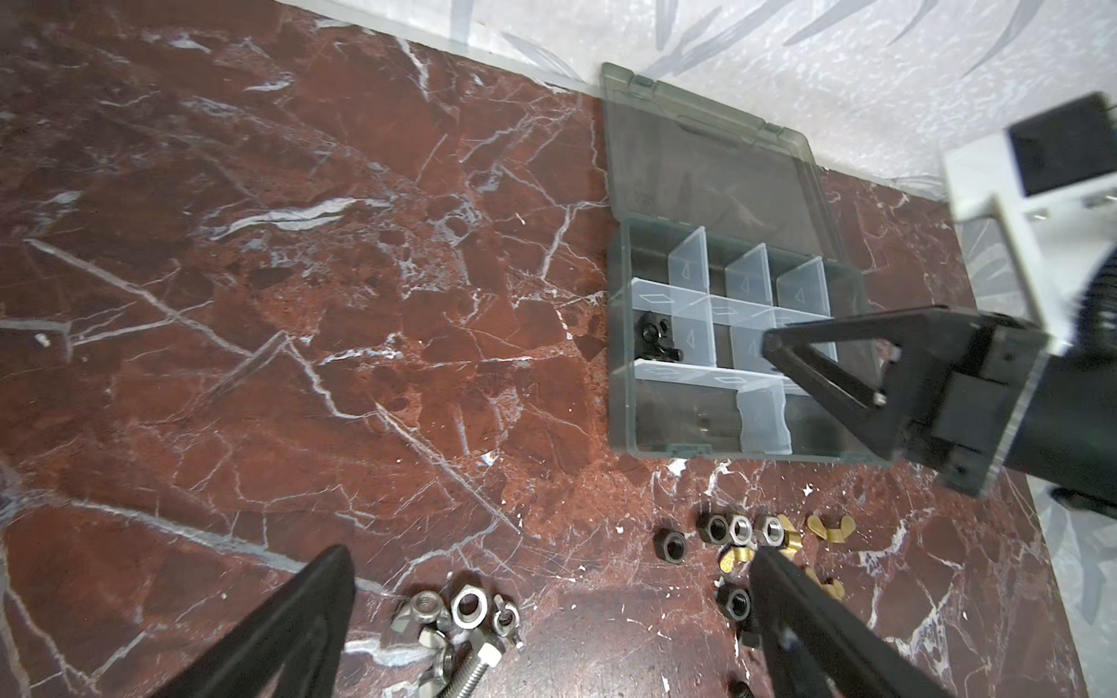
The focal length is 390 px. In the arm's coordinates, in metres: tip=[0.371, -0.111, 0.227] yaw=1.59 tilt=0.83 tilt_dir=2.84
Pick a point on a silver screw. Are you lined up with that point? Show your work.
Silver screw: at (477, 665)
Going straight down, the gripper lands at: (457, 511)
Gap right in the image: about 0.016 m
Gap up in the image: about -0.087 m
Image right, in the arm's axes = (cos(yaw), sin(yaw)) = (cos(1.59), sin(1.59)) = (-0.019, 1.000)
Image up, in the arm's axes = (-sin(yaw), cos(yaw)) = (-1.000, -0.019)
Move = gap right * image right + gap up * image up = 0.016 * (-0.019, 1.000) + (-0.087) * (-1.000, -0.019) = (0.087, 0.018) m
Target = tip + move = (0.371, -0.111) + (0.087, 0.018) = (0.458, -0.093) m
Length of the move = sqrt(0.087^2 + 0.018^2) = 0.089 m
Lined up (within 0.02 m)? 0.089 >= 0.02, so no
